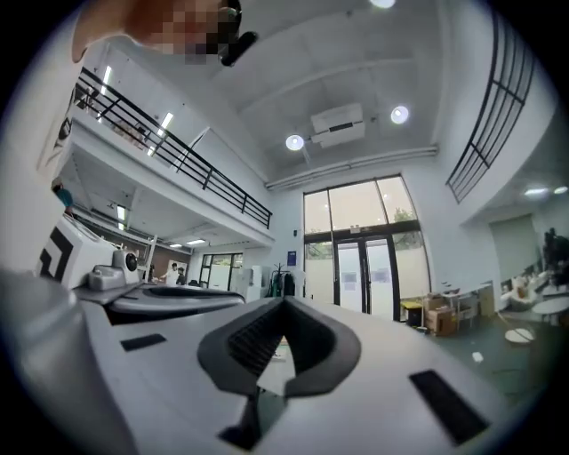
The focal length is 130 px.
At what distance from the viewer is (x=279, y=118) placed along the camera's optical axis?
3.509 m

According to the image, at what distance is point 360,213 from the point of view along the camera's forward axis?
3.891 metres

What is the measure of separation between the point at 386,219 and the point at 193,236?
241.57 inches

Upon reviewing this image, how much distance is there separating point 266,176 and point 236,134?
184.1cm

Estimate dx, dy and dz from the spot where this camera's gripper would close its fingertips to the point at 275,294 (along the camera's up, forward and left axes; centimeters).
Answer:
(-178.8, 341.6, 30.9)

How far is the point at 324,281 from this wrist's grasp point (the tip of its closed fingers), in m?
4.082

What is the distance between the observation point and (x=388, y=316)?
2663 mm

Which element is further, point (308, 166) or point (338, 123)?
point (308, 166)

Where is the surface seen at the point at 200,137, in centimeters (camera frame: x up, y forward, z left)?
(284.7, 326.4, 266.8)

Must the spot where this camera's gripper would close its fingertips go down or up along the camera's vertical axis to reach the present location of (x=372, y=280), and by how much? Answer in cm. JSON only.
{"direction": "down", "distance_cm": 136.8}

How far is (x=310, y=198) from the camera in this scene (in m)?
4.904

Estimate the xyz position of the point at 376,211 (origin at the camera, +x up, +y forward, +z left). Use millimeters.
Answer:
(524, 3677, -2781)

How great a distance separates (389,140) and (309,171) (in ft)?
10.396

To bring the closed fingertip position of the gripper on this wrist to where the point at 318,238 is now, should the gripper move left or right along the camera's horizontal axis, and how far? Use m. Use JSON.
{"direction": "right", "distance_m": 1.042}

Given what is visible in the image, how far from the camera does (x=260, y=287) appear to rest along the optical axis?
3.773 meters

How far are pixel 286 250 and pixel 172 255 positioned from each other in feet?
17.308

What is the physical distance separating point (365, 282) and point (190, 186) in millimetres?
4861

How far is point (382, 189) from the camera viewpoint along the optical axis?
148.96 inches

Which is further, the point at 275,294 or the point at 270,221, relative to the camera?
the point at 270,221

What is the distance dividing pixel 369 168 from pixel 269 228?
13.767ft

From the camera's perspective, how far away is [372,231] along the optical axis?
355.4 centimetres

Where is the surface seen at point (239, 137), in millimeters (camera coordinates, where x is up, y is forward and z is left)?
(3062, 3835, 1563)

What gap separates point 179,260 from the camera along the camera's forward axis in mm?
5166

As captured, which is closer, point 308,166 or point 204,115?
point 204,115

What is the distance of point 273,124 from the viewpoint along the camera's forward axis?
145.70 inches
